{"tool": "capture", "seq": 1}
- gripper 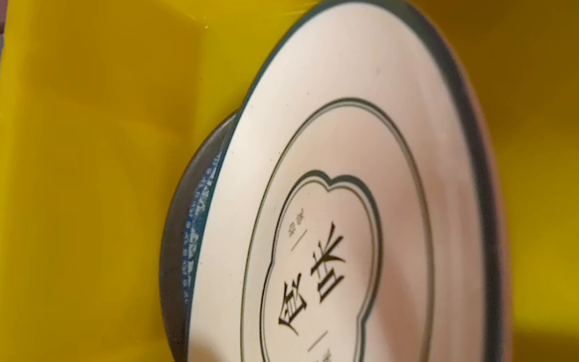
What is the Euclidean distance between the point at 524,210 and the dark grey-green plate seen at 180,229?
It's about 150 millimetres.

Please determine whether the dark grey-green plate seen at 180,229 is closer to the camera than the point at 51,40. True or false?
False.

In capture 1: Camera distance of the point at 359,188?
120 millimetres, roughly.

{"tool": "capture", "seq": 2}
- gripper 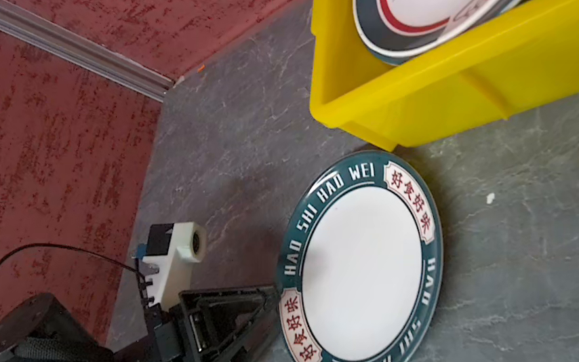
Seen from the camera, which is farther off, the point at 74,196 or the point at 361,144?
That would be the point at 74,196.

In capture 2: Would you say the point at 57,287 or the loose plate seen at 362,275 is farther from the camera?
It would be the point at 57,287.

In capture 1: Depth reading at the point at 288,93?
About 161 millimetres from the camera.

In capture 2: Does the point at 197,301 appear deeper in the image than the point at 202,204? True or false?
False.

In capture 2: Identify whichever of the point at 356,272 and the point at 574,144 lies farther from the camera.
The point at 356,272 is the farther one.

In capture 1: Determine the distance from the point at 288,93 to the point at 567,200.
Estimated: 113 millimetres.

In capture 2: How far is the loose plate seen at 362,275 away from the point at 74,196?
Looks like 623 millimetres.

